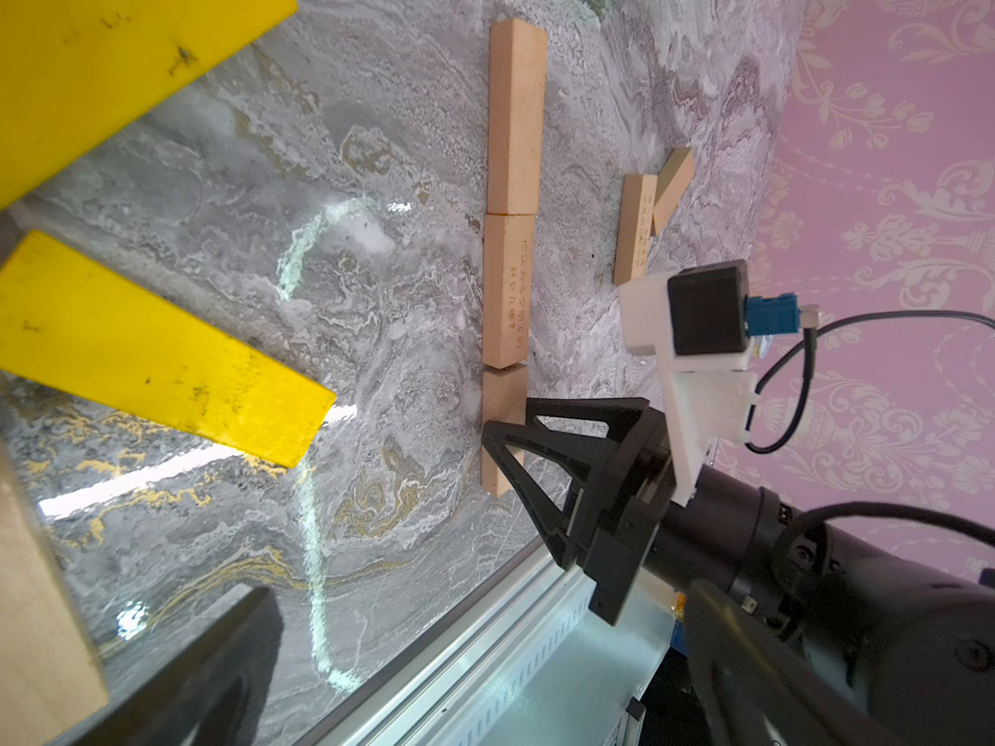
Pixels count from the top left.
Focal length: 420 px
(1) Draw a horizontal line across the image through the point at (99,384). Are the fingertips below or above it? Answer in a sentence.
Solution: In the image, the fingertips are below the point at (99,384).
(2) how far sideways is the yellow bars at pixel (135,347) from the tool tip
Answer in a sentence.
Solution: The left-right offset of the yellow bars at pixel (135,347) with respect to the end effector is 92 mm left.
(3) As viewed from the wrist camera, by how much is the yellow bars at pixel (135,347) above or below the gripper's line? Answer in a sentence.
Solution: In the eye-in-hand camera, the up/down gap between the gripper's aim and the yellow bars at pixel (135,347) is 42 mm up.
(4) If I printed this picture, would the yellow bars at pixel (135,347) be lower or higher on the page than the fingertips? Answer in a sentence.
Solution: In the picture, the yellow bars at pixel (135,347) appears higher than the fingertips.
